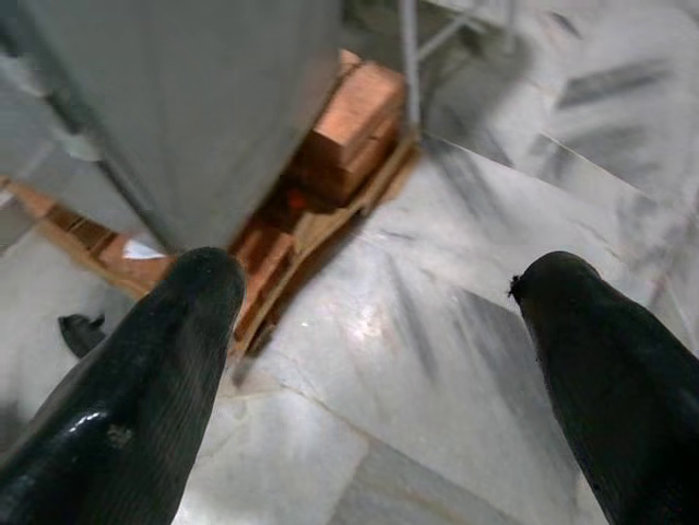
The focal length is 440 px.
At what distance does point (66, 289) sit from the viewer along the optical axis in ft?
2.707

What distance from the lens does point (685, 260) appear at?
0.875m

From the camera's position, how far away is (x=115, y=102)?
1.238ft

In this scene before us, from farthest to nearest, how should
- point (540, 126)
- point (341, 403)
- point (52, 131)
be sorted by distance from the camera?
point (540, 126), point (341, 403), point (52, 131)

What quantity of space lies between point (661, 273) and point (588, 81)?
0.519m

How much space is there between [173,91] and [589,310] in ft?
1.457

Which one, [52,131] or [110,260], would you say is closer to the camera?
[52,131]

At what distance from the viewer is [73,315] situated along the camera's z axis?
791 millimetres

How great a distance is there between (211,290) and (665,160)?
3.866 feet

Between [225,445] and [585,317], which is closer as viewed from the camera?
[585,317]

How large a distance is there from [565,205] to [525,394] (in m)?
0.409

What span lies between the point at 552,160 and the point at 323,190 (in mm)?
515

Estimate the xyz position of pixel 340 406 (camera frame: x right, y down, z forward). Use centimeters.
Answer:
(-1.6, 25.0, 74.7)

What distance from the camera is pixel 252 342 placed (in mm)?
773

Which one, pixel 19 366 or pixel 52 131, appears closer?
pixel 52 131

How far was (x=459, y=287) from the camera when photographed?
84.3 cm

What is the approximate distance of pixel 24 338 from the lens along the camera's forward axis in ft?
2.567

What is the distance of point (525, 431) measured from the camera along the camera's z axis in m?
0.737

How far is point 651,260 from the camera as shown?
873 mm

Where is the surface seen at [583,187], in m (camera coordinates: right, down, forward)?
(0.502, -0.150, 0.944)

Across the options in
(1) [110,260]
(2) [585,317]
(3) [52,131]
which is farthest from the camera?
(1) [110,260]

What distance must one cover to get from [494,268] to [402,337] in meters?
0.230

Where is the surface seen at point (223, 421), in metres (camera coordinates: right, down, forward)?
(-0.208, 0.270, 0.730)
